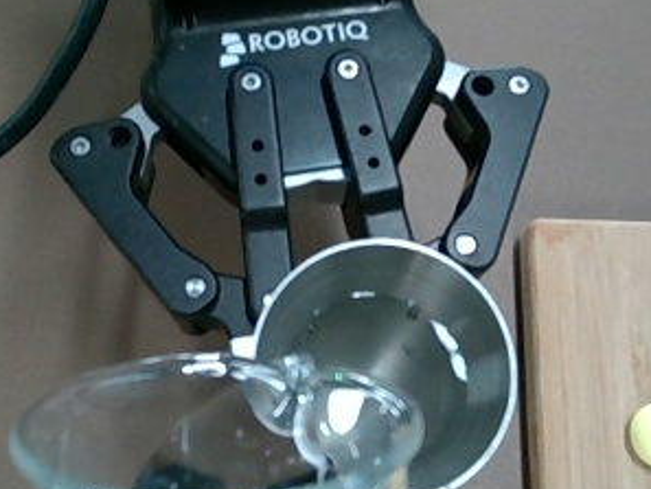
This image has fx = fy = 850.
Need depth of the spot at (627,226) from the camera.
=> 0.327 meters
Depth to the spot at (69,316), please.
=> 0.332 meters
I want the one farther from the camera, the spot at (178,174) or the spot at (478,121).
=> the spot at (178,174)
